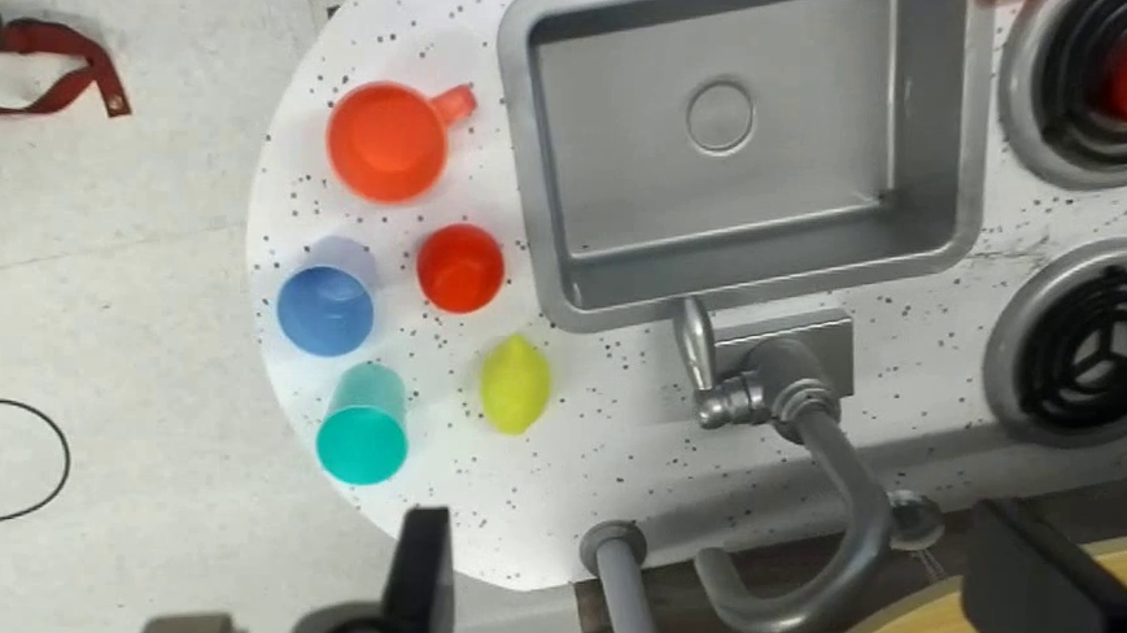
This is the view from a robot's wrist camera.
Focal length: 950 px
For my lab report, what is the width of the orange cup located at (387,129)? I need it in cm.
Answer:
5.7 centimeters
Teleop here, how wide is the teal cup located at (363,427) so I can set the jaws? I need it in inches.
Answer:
1.7 inches
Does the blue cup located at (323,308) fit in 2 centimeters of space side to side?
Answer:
no
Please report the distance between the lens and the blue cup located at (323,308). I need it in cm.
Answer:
45.9 centimeters
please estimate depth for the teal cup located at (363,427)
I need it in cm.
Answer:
48.7 centimeters
